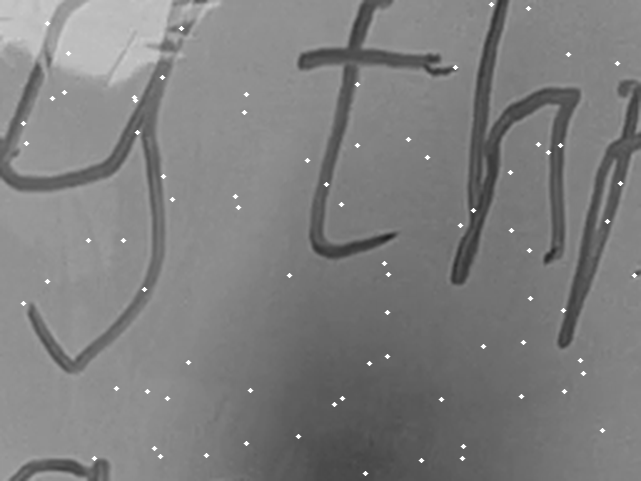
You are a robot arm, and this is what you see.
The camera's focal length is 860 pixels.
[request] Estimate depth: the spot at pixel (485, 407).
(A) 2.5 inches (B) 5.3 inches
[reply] B
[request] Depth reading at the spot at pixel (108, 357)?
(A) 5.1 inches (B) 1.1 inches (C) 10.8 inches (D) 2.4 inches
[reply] A
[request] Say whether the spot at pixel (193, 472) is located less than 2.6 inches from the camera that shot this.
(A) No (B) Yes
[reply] A
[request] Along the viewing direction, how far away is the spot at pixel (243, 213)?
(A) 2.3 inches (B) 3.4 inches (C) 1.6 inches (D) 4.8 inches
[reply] D
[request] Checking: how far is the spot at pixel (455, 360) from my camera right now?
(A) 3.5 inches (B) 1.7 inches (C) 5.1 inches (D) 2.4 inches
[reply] C
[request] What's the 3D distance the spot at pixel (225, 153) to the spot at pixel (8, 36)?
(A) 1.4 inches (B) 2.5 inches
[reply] A
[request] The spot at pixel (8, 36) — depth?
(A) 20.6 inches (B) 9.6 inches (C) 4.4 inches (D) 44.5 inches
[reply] C
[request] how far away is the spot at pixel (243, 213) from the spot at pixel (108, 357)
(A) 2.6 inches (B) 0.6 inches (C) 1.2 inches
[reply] C
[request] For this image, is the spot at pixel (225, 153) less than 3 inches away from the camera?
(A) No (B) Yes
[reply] A
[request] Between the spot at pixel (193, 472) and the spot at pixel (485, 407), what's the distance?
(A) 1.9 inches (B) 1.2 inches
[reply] A
